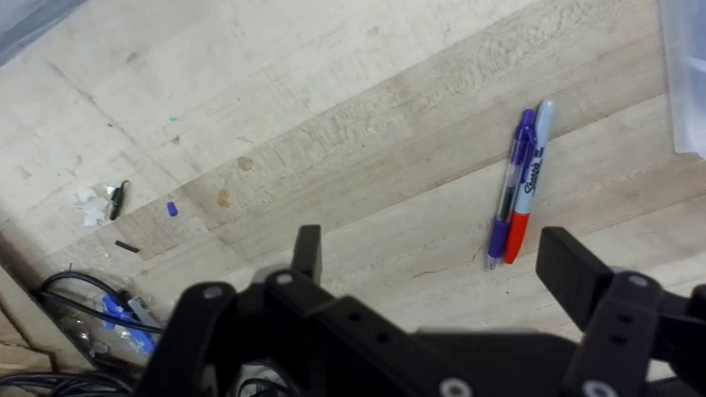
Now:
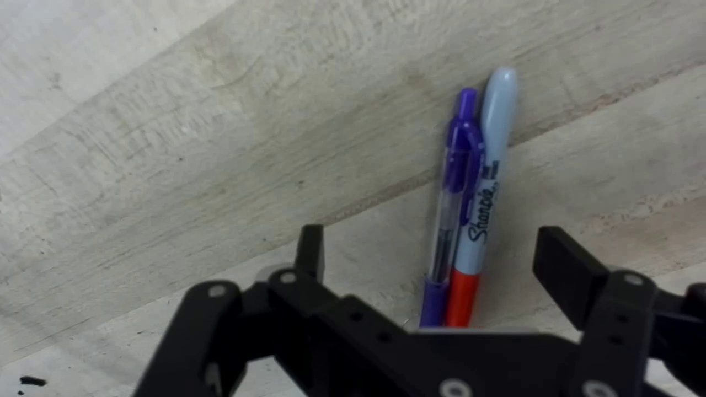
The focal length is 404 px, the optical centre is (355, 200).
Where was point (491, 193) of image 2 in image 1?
[538, 165]
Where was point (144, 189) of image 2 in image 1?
[337, 163]
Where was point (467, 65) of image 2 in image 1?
[528, 97]
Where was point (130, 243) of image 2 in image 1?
[319, 196]
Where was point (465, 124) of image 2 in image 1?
[526, 127]
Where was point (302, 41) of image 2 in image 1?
[443, 84]
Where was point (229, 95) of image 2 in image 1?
[398, 111]
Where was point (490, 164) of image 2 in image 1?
[539, 149]
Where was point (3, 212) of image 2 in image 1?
[250, 176]
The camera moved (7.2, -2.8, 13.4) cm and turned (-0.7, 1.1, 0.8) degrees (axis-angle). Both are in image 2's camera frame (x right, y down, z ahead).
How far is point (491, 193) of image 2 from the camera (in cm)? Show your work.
Match in image 1: (538, 165)
Lens distortion: small
Without the rotation = (538, 165) rotated by (0.7, -1.1, -0.8) degrees = (528, 158)
Disparity in x = 528 - 491 = 37 px
Pixels from centre = 528 - 355 = 173 px
Depth = (focal length * move right - pixels from centre * move ahead) / disparity = (404 * 7.2 - 173 * 13.4) / 37 = (2908.8 - 2318.2) / 37 = 590.6 / 37 = 16.0 cm
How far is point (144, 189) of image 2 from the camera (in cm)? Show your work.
Match in image 1: (337, 163)
Lens distortion: small
Without the rotation = (337, 163) rotated by (0.7, -1.1, -0.8) degrees = (329, 158)
Disparity in x = 329 - 144 = 185 px
Pixels from centre = 329 - 355 = -26 px
Depth = (focal length * move right - pixels from centre * move ahead) / disparity = (404 * 7.2 - (-26) * 13.4) / 185 = (2908.8 - (-348.4)) / 185 = 3257.2 / 185 = 17.6 cm
